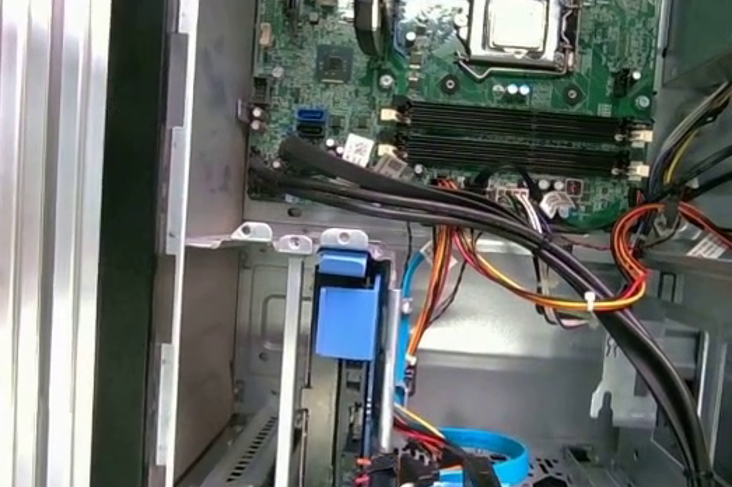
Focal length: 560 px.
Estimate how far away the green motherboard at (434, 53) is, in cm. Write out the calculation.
Actual size ≈ 24.6 cm
Edges: (254, 37), (652, 74)
Size in pixels = sqrt((652 - 254)^2 + (74 - 37)^2) = 400 px
Depth = focal length * actual size / size in pixels = 560 * 24.6 / 400 = 34.4 cm
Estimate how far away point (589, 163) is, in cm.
33.7
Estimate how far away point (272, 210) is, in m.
0.352
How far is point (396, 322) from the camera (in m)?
0.218
